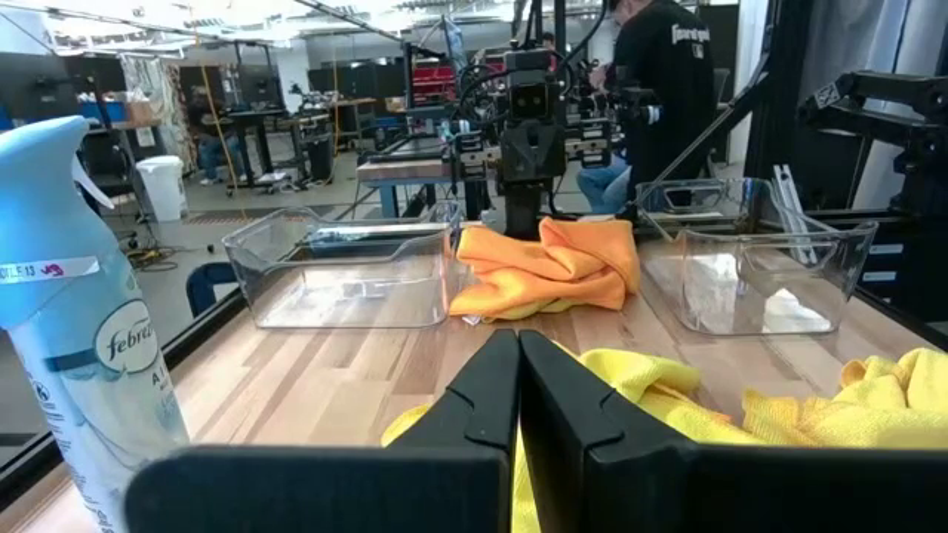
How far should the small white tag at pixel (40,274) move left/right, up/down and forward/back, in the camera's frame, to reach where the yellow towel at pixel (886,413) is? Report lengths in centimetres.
44.6 cm right; 8.1 cm down; 4.8 cm forward.
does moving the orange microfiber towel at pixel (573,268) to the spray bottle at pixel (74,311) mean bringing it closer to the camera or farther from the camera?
Closer.
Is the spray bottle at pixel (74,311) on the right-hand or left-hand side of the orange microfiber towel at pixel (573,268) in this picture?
Left.
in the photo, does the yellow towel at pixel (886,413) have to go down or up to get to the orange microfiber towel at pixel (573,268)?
Up.
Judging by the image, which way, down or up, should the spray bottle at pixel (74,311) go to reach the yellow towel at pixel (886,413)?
Down.
